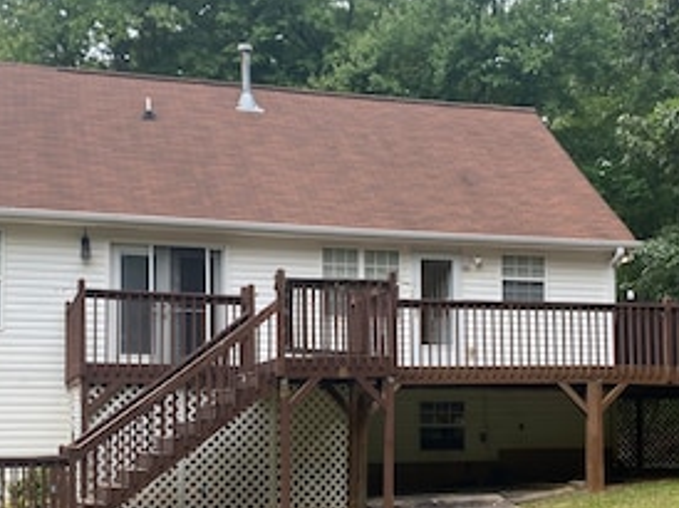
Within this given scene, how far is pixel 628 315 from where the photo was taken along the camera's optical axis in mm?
13472

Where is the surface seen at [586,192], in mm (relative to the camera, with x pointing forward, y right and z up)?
(17283, 4163, 1034)

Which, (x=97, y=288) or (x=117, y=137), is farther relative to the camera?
(x=117, y=137)

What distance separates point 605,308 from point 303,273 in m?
4.42

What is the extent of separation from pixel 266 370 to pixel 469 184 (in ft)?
23.9

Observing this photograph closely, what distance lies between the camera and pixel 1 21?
31.0 metres

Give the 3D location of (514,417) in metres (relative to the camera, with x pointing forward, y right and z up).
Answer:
(17.15, 2.97, -2.78)

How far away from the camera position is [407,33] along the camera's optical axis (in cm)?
2699

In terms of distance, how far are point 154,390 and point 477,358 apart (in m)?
4.74

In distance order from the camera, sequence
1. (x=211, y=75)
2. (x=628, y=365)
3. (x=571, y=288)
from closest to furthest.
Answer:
(x=628, y=365) → (x=571, y=288) → (x=211, y=75)

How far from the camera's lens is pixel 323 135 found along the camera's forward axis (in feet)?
59.5

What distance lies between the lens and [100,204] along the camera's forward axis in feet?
47.6

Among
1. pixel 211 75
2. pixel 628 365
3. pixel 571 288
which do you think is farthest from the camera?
pixel 211 75

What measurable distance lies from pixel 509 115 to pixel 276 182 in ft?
19.9

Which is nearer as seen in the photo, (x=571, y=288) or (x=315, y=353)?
(x=315, y=353)

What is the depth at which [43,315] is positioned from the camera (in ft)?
46.4

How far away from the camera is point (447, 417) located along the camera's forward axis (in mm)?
16922

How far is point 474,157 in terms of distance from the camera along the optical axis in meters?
18.1

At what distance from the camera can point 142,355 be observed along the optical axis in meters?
13.1

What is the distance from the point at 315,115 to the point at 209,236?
4.85 m

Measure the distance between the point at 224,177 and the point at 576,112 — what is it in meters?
12.8

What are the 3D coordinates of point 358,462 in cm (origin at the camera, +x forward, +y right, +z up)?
(1185, 22, -243)
